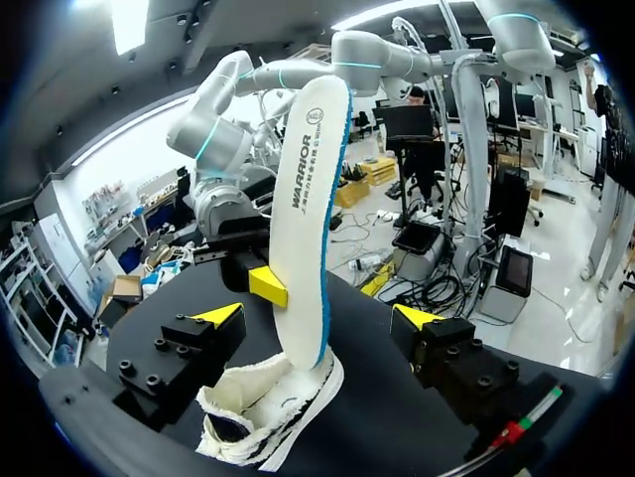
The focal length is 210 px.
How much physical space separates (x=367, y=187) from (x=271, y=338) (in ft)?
7.712

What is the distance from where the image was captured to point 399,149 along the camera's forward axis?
1.405 metres

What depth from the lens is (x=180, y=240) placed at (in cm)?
120.0

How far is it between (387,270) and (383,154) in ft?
10.633

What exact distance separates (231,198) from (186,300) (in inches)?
13.79

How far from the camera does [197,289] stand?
47.6cm

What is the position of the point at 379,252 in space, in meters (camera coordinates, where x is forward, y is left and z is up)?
(1.569, -0.463, -0.154)

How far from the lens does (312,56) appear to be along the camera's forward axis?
369.2cm

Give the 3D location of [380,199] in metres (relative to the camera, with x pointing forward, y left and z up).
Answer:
(2.327, -0.702, 0.388)

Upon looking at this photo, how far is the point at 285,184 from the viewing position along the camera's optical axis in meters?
0.154

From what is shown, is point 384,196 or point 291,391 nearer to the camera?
point 291,391

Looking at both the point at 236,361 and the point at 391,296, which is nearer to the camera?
the point at 236,361

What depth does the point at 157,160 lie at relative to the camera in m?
3.183

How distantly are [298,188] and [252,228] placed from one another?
13.2 centimetres

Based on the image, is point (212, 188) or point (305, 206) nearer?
point (305, 206)

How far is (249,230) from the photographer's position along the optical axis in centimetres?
24.8

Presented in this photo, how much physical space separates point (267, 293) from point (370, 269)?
1.342 metres

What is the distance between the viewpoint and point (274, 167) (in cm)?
156.8

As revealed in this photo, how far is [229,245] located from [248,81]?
1.886ft

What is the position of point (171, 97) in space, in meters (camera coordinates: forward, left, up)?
(2.747, 2.975, 2.708)

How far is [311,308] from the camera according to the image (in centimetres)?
14.0

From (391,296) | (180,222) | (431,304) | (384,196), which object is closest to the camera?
(431,304)

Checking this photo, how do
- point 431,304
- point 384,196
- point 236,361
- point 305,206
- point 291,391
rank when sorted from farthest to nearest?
point 384,196 > point 431,304 > point 236,361 > point 291,391 > point 305,206
